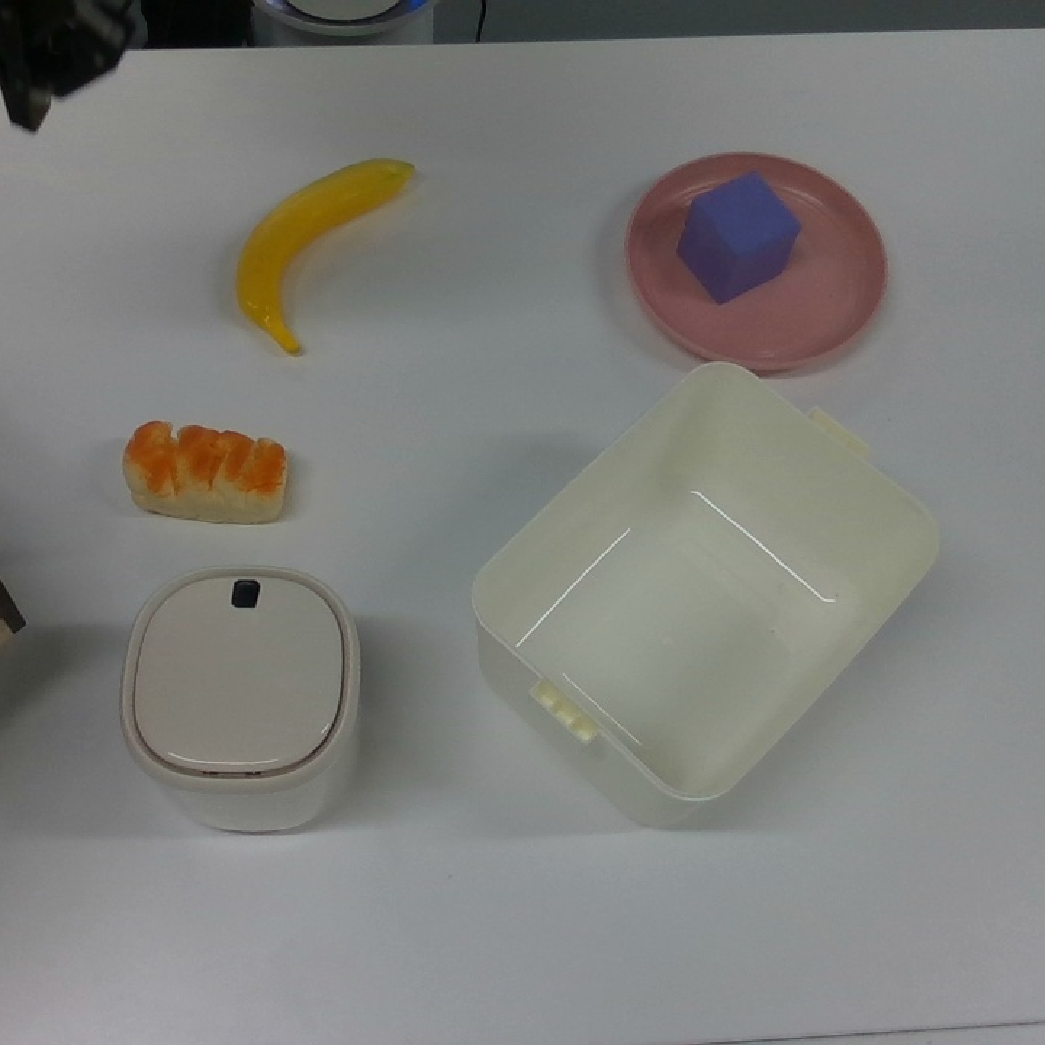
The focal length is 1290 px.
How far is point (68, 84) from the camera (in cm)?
63.4
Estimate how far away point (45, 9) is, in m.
0.587
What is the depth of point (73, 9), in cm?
59.9
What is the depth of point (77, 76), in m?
0.625
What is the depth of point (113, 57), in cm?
61.3
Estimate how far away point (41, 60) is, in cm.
64.9
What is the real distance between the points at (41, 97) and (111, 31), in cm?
7.8
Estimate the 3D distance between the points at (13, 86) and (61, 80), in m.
0.035
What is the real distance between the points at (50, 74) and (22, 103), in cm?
3.2
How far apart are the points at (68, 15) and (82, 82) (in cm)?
3.9
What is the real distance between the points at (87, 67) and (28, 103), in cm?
7.3
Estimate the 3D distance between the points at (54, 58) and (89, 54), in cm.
4.8
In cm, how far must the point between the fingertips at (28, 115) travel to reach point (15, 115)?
1.4
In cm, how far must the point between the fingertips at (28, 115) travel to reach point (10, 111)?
1.9
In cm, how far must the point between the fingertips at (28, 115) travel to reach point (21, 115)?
1.9
